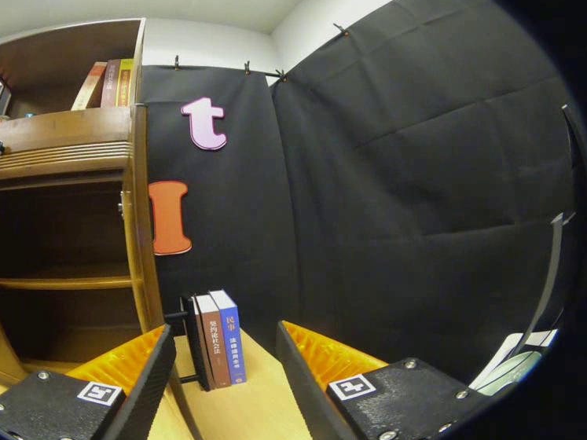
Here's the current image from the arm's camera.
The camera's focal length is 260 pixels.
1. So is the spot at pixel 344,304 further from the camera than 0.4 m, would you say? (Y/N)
Y
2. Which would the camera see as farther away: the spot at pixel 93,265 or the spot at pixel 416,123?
the spot at pixel 416,123
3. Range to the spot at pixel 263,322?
1.084 m
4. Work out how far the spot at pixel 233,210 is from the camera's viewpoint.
1.047 m
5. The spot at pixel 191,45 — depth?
1.529 m
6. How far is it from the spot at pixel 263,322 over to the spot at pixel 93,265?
0.799 m
